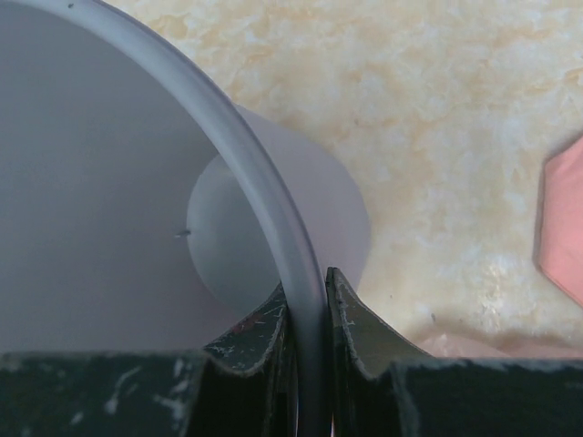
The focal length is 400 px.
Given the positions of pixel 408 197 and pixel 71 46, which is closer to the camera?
pixel 71 46

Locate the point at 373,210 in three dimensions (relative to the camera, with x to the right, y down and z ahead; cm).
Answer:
(8.2, -0.8, 38.6)

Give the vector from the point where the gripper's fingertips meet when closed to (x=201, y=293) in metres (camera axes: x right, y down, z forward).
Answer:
(-0.064, 0.025, 0.101)

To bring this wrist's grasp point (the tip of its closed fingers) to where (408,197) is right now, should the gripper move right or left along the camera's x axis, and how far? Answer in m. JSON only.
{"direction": "right", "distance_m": 0.106}

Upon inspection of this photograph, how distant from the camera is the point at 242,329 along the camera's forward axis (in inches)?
3.51

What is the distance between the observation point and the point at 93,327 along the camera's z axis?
209 mm

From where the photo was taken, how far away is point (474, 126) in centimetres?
36.3

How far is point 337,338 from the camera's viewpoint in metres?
0.083

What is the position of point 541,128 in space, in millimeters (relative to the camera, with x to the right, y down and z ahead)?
(234, -84, 347)

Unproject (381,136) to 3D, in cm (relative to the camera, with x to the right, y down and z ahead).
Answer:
(9.0, -8.2, 38.6)

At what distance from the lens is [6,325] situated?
7.58 inches

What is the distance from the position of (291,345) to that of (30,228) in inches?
6.81

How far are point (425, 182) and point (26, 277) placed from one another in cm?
31.8

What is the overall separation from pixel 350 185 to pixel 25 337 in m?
0.283

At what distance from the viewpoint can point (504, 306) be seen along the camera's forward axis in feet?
1.155

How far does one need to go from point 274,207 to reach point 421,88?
32.6 cm

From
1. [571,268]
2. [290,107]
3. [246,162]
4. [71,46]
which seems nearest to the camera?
[246,162]

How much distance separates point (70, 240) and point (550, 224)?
0.365 m

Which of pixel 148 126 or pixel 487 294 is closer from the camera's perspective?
pixel 148 126

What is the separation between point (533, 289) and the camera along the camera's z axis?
13.61 inches

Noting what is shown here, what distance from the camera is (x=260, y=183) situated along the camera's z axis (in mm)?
106

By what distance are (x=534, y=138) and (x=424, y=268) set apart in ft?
0.524

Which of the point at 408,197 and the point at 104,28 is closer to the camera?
the point at 104,28

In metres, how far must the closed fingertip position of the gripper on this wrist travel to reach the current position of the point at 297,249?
0.044

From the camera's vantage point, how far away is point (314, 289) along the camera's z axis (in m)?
0.107

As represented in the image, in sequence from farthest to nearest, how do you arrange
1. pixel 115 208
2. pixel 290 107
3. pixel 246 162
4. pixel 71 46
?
1. pixel 290 107
2. pixel 115 208
3. pixel 71 46
4. pixel 246 162

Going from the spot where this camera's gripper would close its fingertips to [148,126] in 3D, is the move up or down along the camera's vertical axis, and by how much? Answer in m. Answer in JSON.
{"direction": "up", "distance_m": 0.067}
